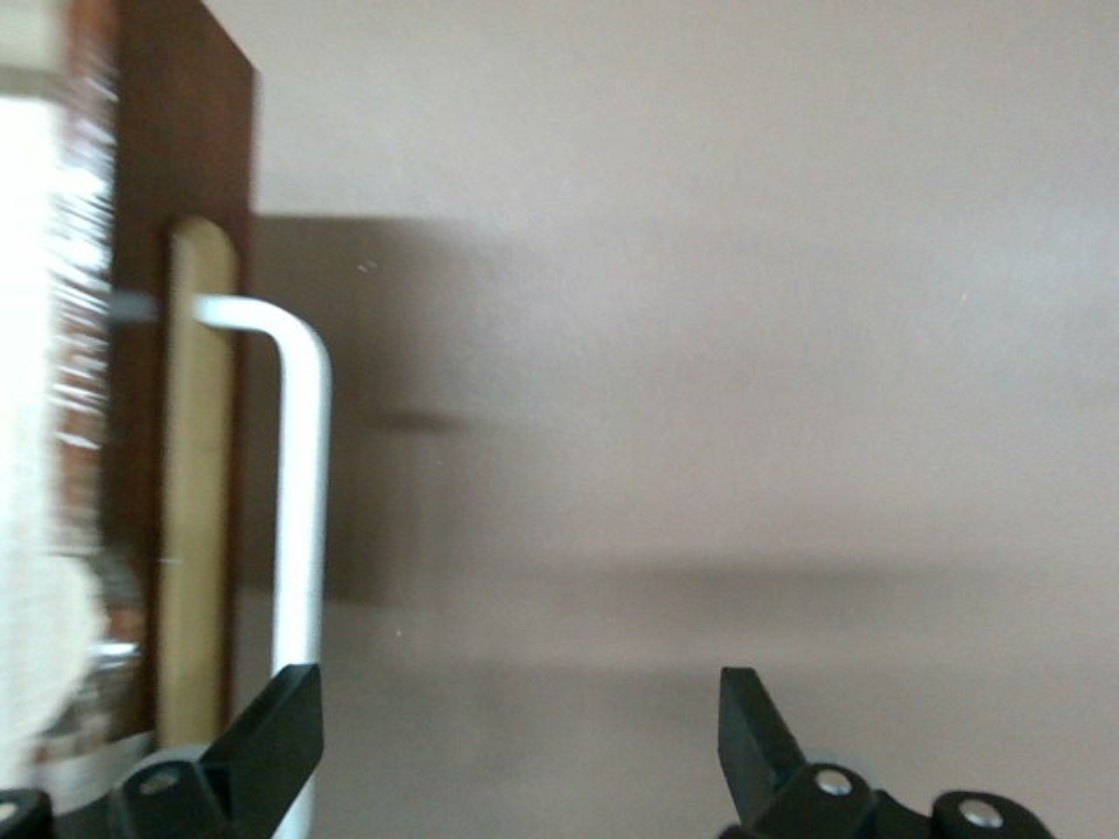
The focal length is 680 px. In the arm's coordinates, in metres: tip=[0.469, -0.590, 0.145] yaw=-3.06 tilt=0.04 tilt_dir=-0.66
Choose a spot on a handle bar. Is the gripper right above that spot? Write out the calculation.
Handle bar: pixel (301, 507)
Spot straight below the gripper: (552, 537)
Error right in the picture ≈ -0.063 m
Error up in the picture ≈ 0.039 m
Picture right, in the arm's axes = (cos(yaw), sin(yaw)) = (cos(-3.06), sin(-3.06)) = (-0.997, -0.082)
Picture up, in the arm's axes = (-sin(yaw), cos(yaw)) = (0.082, -0.997)
Move = error right · picture right + error up · picture up = -0.063 · (-0.997, -0.082) + 0.039 · (0.082, -0.997) = (0.066, -0.034) m
Target = tip + move = (0.469, -0.590) + (0.066, -0.034) = (0.535, -0.624) m
Length of the move = √(0.066² + (-0.034)²) = 0.074 m
Lined up (within 0.02 m)? 0.074 ≥ 0.02, so no
